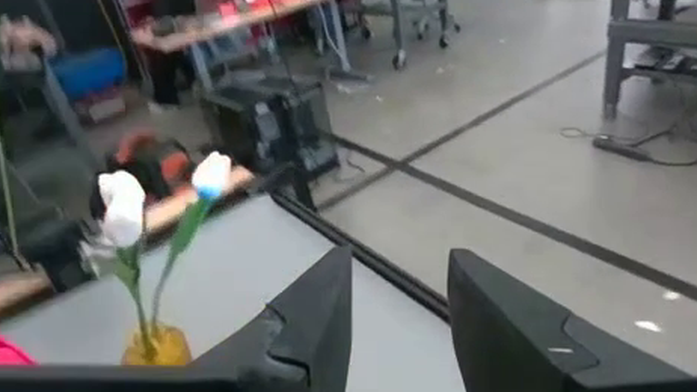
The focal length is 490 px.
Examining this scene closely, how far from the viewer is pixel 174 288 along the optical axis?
0.770m

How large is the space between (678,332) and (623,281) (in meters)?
0.250

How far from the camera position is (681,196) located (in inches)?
79.06

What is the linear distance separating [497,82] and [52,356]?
3.270 m

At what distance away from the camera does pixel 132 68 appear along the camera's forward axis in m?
3.928

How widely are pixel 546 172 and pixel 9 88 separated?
2.238m

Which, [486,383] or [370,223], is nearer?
[486,383]

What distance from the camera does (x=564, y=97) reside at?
301.1 cm

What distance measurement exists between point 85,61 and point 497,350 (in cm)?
425.5

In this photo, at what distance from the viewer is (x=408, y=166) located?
8.718 ft

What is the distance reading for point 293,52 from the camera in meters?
4.285

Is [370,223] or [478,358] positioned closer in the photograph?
[478,358]

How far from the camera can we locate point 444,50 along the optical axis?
4.172 m

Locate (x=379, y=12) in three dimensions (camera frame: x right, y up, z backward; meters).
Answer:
(0.264, 1.550, -4.064)

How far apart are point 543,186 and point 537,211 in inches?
8.47

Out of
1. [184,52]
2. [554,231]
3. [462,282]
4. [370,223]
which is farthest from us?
[184,52]

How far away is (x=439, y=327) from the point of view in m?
0.619

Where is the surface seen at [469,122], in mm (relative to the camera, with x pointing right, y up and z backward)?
(743, 448, -2953)

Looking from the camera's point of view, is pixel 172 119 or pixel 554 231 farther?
pixel 172 119

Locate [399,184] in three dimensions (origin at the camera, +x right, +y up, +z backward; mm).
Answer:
(262, 60, -2511)

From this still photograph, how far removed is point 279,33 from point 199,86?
3.413 feet

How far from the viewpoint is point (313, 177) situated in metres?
2.730

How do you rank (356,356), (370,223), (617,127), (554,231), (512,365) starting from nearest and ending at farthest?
1. (512,365)
2. (356,356)
3. (554,231)
4. (370,223)
5. (617,127)
